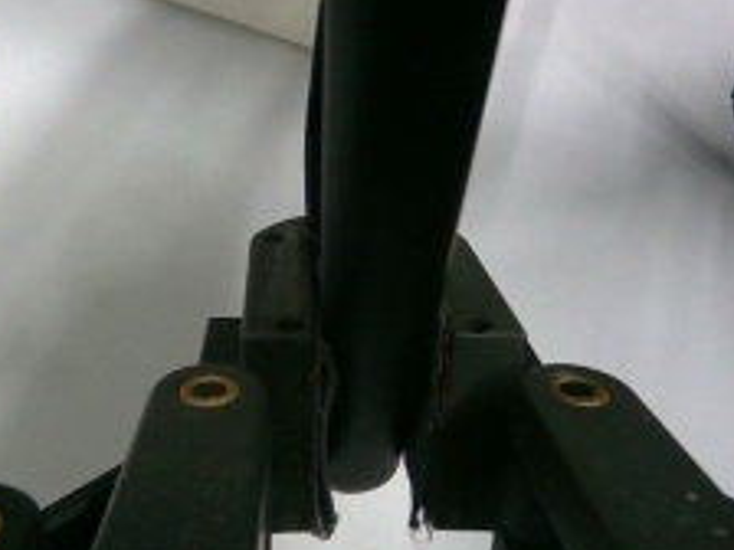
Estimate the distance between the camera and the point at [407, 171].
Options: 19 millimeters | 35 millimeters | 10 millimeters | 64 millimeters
64 millimeters

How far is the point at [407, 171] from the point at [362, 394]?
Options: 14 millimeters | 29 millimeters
29 millimeters

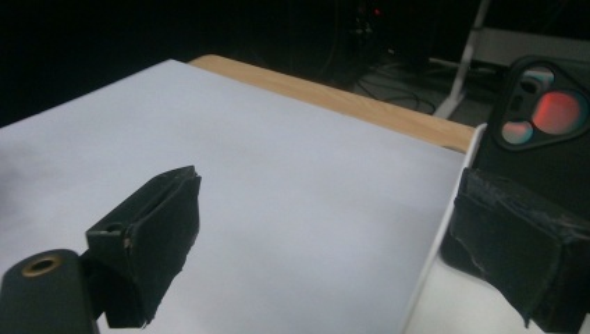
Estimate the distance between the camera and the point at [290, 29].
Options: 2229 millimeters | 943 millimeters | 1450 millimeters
1450 millimeters

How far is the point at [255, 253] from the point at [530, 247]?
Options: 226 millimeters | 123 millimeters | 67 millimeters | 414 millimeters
226 millimeters

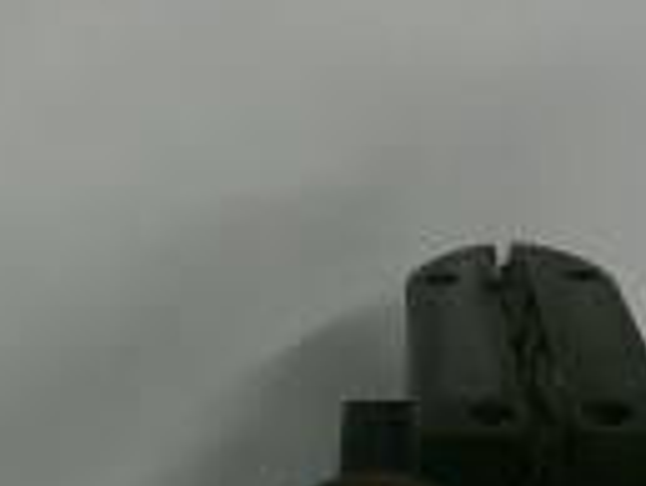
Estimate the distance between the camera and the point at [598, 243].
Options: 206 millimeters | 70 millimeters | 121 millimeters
121 millimeters

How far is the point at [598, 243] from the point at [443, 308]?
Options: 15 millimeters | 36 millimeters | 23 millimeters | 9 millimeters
36 millimeters

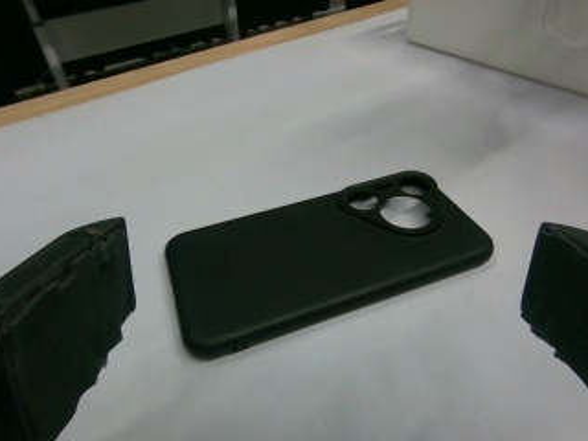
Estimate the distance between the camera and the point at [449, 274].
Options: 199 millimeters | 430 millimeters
199 millimeters

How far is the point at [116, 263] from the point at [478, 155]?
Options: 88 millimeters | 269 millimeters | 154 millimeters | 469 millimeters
269 millimeters

